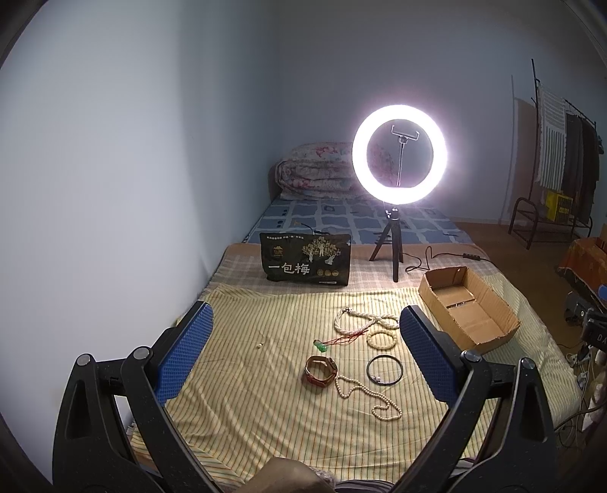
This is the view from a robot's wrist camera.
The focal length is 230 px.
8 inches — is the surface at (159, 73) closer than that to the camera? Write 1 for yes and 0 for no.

0

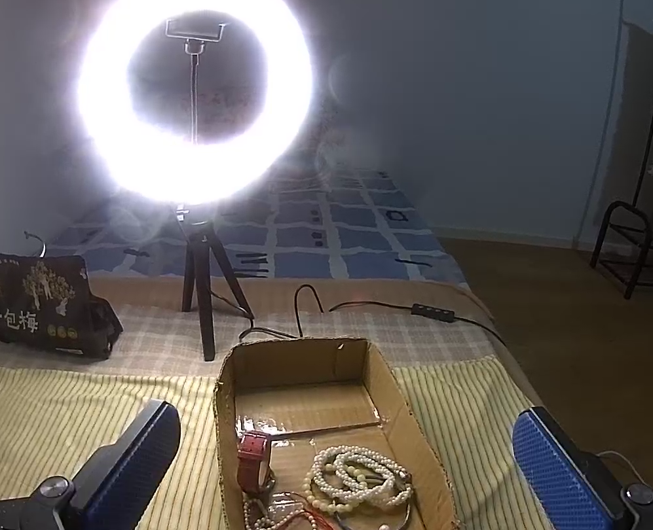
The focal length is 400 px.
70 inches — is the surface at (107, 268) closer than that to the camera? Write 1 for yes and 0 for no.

1

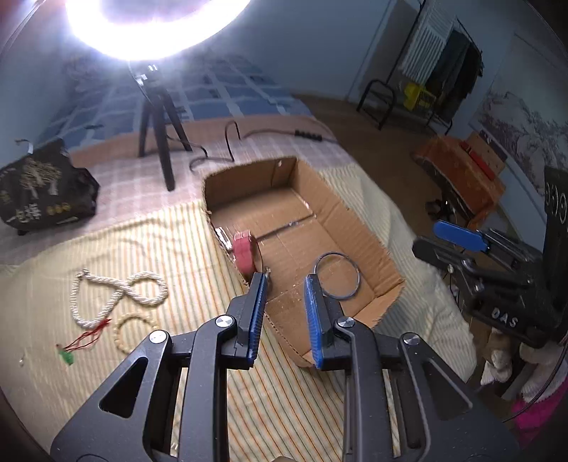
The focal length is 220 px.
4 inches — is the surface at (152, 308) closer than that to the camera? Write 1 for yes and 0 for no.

0

